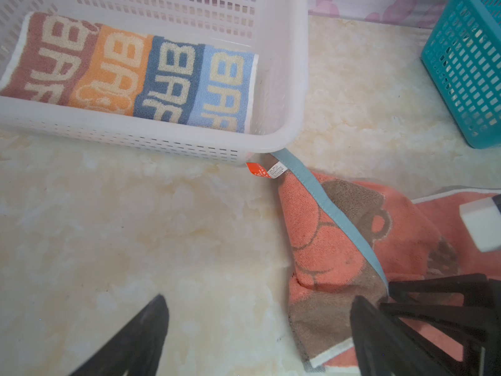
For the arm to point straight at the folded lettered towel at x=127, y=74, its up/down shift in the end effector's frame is 87 millimeters up.
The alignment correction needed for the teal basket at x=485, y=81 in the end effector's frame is 313 millimeters right and 79 millimeters up.
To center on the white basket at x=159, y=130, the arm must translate left.
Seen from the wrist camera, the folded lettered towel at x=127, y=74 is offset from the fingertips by 147 millimeters left.
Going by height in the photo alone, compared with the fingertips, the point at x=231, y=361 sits lower.
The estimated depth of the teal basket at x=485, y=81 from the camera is 285 millimeters.
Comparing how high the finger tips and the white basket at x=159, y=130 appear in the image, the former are lower.
